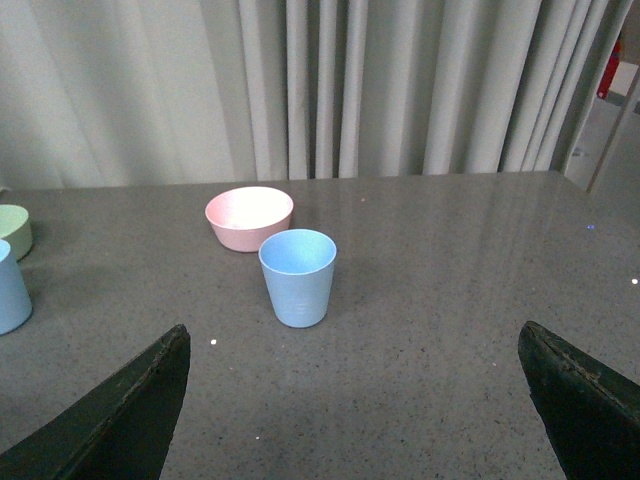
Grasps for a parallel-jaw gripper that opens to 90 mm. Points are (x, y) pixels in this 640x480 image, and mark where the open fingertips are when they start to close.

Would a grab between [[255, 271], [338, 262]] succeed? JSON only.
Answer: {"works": true}

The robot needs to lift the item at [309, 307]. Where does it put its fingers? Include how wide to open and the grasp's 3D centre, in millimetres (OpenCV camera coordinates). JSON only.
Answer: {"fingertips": [[255, 274], [342, 270]], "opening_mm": 90, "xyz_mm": [-22, 29, 414]}

